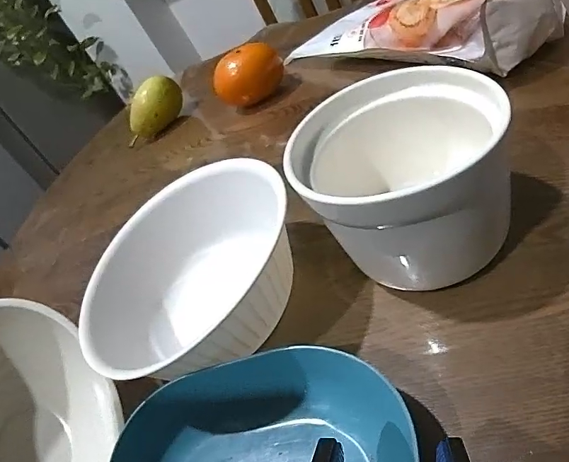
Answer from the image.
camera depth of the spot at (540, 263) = 15.0 cm
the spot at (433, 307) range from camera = 16.0 cm
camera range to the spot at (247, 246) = 22.3 cm
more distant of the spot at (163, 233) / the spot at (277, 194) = the spot at (163, 233)
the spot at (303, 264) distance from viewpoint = 21.0 cm
